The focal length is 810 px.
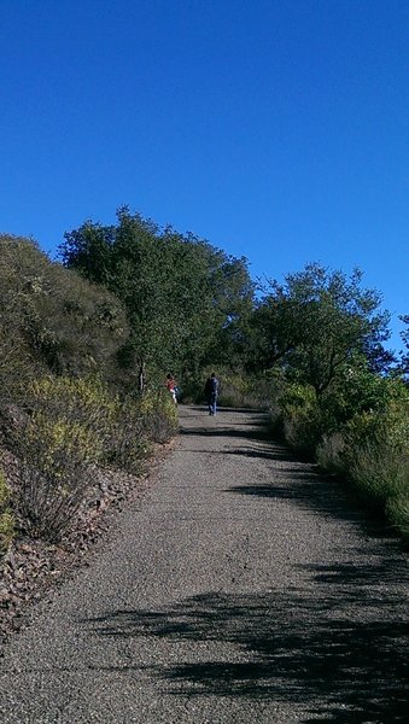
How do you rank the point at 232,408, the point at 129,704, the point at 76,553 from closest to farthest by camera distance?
the point at 129,704 < the point at 76,553 < the point at 232,408

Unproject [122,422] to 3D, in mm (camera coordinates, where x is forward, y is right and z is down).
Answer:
(14750, -1490, 1107)

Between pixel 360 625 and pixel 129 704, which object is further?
pixel 360 625

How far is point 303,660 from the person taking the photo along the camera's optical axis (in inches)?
220

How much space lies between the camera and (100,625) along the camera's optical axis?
6.29 metres

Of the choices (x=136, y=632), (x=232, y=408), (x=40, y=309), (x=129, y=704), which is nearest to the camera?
(x=129, y=704)

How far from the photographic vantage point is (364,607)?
275 inches

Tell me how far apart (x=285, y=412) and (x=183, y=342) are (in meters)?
5.17

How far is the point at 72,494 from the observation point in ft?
30.2

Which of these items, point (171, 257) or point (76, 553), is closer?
point (76, 553)

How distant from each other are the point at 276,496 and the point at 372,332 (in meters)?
16.5

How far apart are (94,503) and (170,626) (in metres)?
5.08

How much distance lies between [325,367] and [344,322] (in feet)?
5.96

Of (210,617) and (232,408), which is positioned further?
(232,408)

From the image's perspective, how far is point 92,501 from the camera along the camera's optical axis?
11.2 metres

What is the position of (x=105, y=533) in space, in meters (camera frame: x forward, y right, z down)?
(9.82, -1.20, 2.08)

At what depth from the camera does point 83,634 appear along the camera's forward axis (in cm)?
609

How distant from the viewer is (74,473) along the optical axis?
9.20 meters

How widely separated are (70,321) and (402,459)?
9309mm

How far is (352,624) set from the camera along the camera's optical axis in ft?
21.2

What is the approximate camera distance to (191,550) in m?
8.93

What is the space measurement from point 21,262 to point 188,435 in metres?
9.50

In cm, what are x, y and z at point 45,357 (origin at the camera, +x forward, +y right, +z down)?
(1811, -355, -9)
